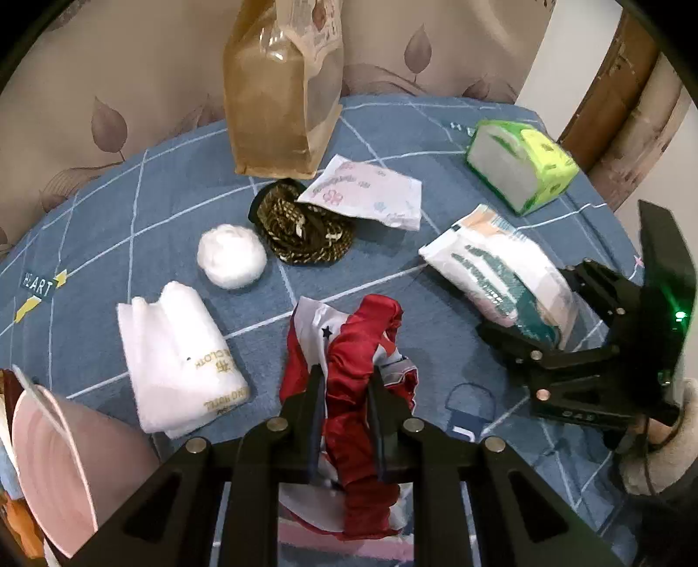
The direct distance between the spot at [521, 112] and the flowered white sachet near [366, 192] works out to 21.4 inches.
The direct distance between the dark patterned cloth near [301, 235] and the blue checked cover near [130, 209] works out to 7.7 inches.
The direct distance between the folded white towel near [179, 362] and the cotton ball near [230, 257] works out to 2.7 inches.
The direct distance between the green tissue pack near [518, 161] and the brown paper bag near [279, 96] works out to 8.6 inches.
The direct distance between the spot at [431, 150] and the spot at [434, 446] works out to 11.7 inches.
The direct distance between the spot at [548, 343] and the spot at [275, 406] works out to 7.3 inches.
